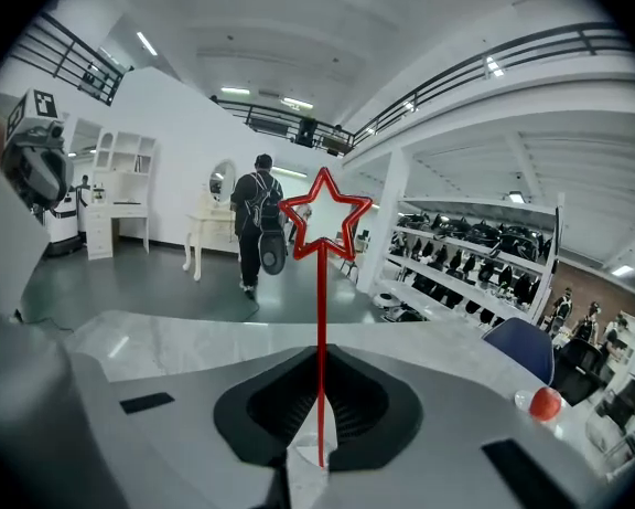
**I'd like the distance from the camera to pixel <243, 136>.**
2.4 meters

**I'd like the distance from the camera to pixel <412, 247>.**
2.6 meters

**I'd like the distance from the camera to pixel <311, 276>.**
3.0 meters

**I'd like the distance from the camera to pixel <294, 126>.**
4.3 meters

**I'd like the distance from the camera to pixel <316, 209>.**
5.6 meters

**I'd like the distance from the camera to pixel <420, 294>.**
2.2 meters

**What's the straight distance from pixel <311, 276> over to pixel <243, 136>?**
2.7 meters

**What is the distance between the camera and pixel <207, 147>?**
2.3 meters

